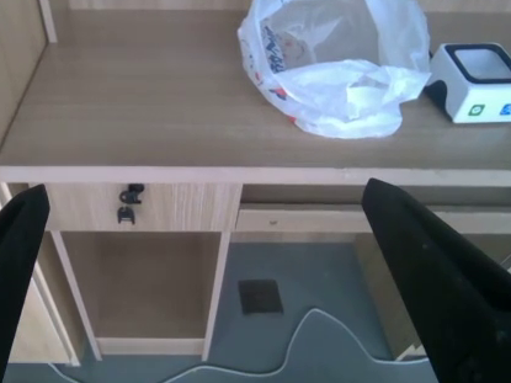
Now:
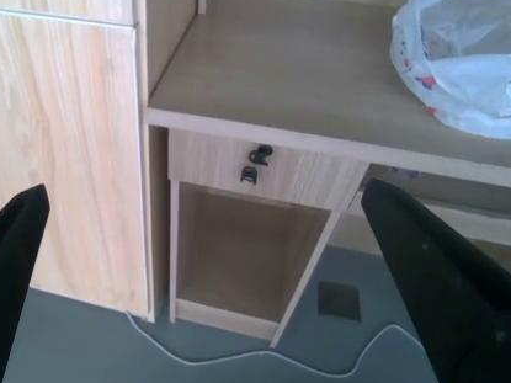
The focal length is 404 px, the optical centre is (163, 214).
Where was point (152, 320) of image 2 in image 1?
[77, 364]
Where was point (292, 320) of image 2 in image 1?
[217, 331]
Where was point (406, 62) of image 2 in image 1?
[257, 76]
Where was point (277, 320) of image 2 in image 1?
[202, 336]
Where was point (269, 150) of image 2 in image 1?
[139, 188]
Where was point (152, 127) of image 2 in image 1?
[10, 184]
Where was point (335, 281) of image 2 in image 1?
[253, 278]
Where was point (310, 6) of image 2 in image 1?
[167, 20]
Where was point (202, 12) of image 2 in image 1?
[53, 41]
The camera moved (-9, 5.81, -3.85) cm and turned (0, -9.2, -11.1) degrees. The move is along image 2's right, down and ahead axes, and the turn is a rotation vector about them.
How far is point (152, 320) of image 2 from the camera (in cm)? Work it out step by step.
In image 1: (77, 364)
Lens distortion: small
Corrected for the turn = (77, 364) rotated by (0, 9.2, 11.1) degrees = (116, 347)
Disparity in x = 116 - 152 = -36 px
Pixels from centre = 116 - 163 = -47 px
Depth = (focal length * move right - pixels from centre * move ahead) / disparity = (404 * (-9) - (-47) * (-3.85)) / (-36) = (-3636 - 180.95) / (-36) = -3816.95 / (-36) = 106.0 cm
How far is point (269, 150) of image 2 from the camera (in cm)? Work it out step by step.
In image 1: (139, 188)
Lens distortion: small
Corrected for the turn = (139, 188) rotated by (0, 9.2, 11.1) degrees = (209, 190)
Disparity in x = 209 - 269 = -60 px
Pixels from centre = 209 - 163 = 46 px
Depth = (focal length * move right - pixels from centre * move ahead) / disparity = (404 * (-9) - 46 * (-3.85)) / (-60) = (-3636 - (-177.1)) / (-60) = -3458.9 / (-60) = 57.6 cm
